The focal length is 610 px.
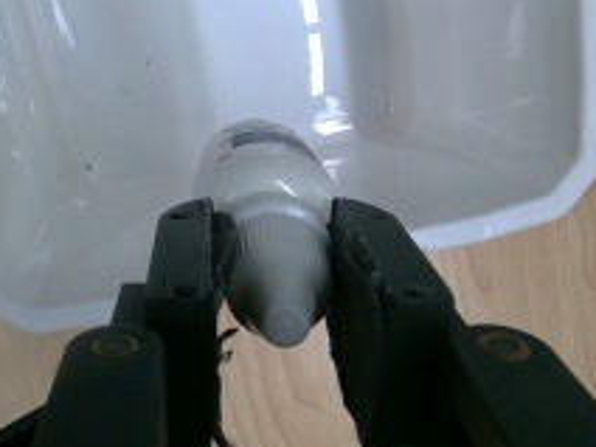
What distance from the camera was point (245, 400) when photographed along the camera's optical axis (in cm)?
32.1

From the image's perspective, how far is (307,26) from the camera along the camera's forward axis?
275 mm

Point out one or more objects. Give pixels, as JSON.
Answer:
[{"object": "small white bottle", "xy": [271, 212]}]

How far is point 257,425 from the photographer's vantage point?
0.33m

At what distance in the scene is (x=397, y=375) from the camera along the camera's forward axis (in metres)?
0.08

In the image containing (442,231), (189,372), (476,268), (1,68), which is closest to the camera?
(189,372)

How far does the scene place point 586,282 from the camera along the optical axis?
33.9cm

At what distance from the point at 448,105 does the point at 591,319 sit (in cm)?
15.8

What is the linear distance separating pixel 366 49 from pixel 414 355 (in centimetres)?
22.5

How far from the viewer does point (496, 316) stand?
0.33 meters

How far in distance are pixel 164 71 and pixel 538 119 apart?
15.3cm

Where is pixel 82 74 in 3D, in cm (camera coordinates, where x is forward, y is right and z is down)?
(26.1, -9.5, -6.6)

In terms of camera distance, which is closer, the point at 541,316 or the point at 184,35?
the point at 184,35

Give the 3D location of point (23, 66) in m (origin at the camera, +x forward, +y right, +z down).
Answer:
(0.255, -0.120, -0.069)

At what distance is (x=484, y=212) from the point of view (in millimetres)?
188

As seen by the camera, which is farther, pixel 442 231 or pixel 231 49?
pixel 231 49

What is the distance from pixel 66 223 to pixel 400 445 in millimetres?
199

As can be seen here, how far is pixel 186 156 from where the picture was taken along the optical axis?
279mm
